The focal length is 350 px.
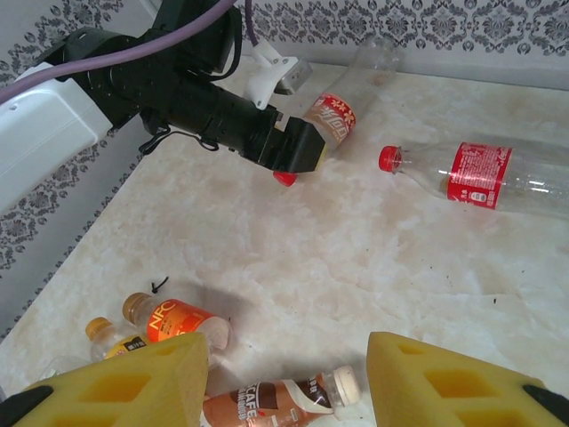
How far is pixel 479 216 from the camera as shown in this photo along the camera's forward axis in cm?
37.1

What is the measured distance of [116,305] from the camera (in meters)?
0.517

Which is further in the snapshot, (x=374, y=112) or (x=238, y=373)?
(x=374, y=112)

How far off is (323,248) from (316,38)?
0.346 meters

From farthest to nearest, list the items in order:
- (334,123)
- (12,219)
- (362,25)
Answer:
(12,219), (362,25), (334,123)

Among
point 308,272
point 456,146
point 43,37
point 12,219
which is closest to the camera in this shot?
point 456,146

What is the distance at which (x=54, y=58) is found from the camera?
0.889 ft

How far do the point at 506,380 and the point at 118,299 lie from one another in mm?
549

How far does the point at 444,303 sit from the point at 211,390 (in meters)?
0.274

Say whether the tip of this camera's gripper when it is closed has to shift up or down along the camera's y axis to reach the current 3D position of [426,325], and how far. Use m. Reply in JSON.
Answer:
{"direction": "down", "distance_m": 0.071}

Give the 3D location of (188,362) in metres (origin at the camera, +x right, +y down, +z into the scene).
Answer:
(-0.022, 0.033, 0.078)

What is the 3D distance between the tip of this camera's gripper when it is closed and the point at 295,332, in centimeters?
31.3

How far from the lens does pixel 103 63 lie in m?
0.245

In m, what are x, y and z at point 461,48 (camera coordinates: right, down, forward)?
(0.223, -0.212, 0.435)

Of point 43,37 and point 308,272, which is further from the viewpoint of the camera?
point 43,37

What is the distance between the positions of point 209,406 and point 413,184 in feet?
1.075

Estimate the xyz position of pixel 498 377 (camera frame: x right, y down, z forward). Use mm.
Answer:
(41, 31, 66)

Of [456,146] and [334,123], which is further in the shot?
[334,123]

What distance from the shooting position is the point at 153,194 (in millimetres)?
604

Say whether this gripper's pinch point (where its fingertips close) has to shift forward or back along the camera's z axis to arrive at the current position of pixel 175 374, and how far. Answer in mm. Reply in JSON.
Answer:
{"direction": "back", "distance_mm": 24}

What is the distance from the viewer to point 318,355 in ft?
1.215

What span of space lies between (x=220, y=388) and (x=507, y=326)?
0.995 feet

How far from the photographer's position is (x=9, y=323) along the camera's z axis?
25.01 inches

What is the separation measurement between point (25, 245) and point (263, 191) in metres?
0.455

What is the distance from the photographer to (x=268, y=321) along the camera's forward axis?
16.17 inches

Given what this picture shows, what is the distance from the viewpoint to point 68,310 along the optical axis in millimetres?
554

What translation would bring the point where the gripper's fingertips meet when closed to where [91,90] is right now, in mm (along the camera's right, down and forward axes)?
(-144, -129, 164)
